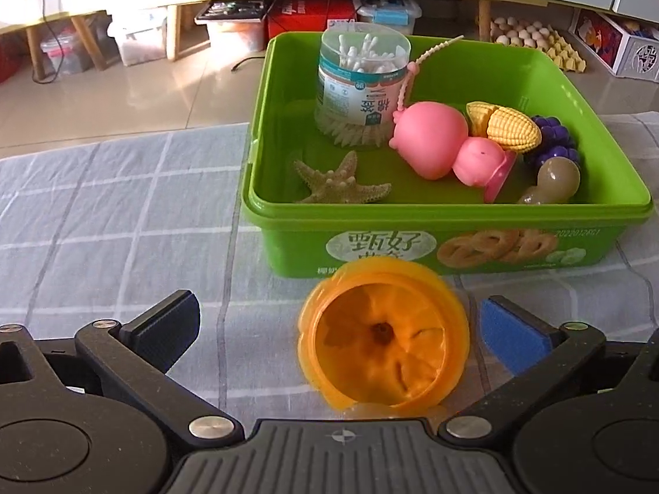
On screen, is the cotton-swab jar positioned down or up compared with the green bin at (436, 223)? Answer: Up.
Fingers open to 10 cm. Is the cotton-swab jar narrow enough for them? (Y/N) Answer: Y.
